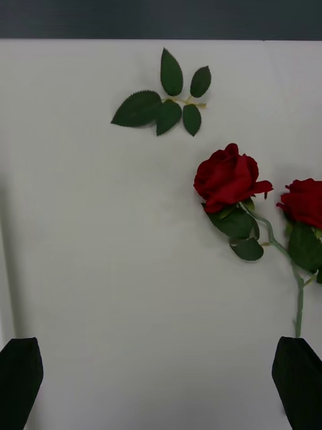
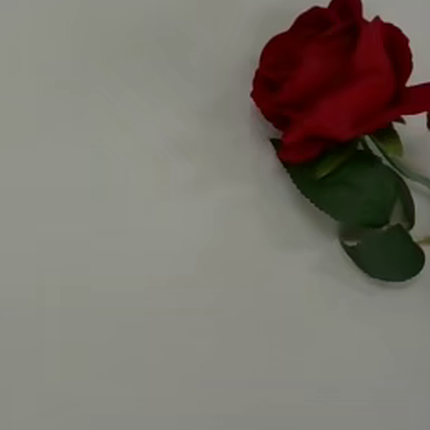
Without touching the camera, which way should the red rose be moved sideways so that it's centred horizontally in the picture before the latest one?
left
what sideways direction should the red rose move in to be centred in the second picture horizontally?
left
